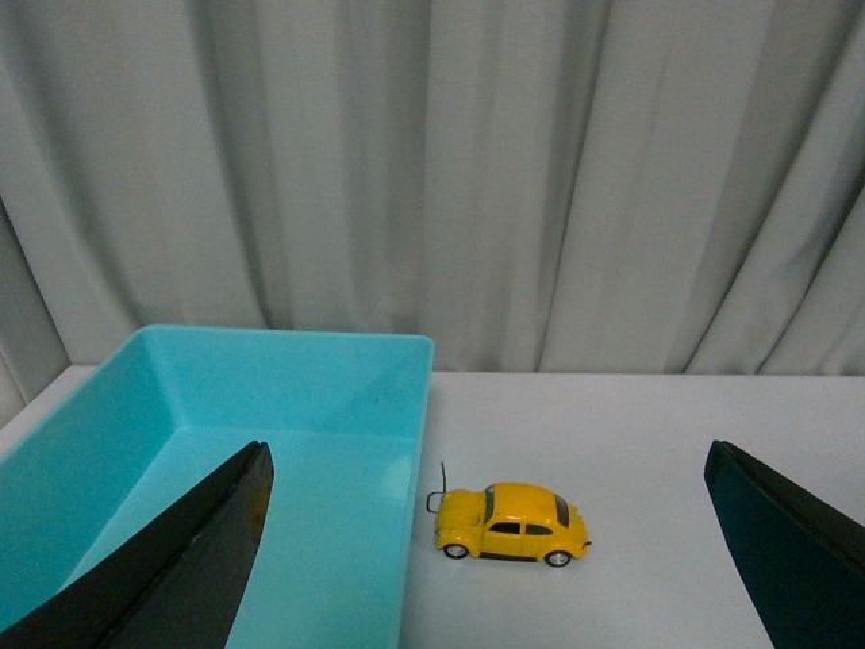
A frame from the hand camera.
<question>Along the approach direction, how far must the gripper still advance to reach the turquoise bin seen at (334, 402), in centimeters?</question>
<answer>approx. 29.6 cm</answer>
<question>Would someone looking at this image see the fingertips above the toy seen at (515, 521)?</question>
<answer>yes</answer>
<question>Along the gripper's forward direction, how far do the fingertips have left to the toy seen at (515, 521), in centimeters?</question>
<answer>approx. 16.8 cm</answer>
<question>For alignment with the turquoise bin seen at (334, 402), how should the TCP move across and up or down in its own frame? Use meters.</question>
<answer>0.092 m left, 0.216 m down</answer>
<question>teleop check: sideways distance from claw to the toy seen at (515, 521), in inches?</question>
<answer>1.8 in right</answer>
